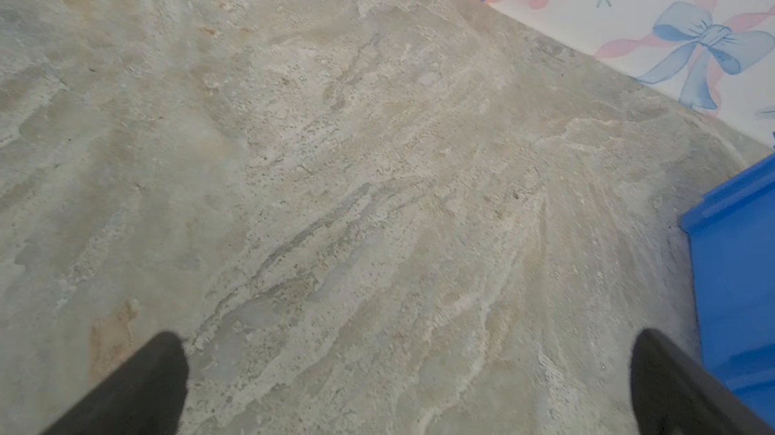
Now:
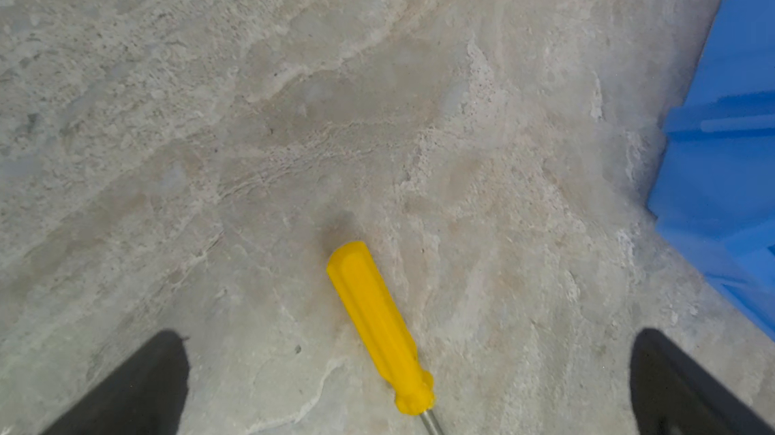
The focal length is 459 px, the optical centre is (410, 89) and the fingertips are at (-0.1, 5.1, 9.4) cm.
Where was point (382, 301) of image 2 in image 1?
out of view
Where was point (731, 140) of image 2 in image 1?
[753, 394]
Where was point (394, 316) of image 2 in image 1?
out of view
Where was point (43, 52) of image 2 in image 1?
out of view
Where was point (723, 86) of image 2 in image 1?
[727, 345]
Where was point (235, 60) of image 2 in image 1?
[389, 416]
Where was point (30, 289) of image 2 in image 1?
out of view
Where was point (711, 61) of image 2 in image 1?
[708, 320]
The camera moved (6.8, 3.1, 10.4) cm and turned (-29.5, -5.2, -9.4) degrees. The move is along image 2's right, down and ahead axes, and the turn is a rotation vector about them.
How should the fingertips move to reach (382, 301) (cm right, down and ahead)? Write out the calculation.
Same point in image 1: out of view, so can't triangulate
Estimated depth ≈ 17.7 cm
Right of the camera ≈ -1.1 cm
Down from the camera ≈ 7.6 cm
Offset = (right, down, depth) − fingertips = (-1.1, 7.6, 17.7) − (-0.1, 5.1, 9.4) = (-1.0, 2.5, 8.3) cm
Between the fingers? no
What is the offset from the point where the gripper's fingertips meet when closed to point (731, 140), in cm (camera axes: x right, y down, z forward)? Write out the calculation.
Same point in image 1: (753, 394)
Lens distortion: small, but non-square pixels can throw off triangulation
Estimated depth ≈ 22.5 cm
Right of the camera ≈ 15.8 cm
Down from the camera ≈ 2.3 cm
Offset = (right, down, depth) − fingertips = (15.8, 2.3, 22.5) − (-0.1, 5.1, 9.4) = (15.9, -2.8, 13.1) cm
Between the fingers? no
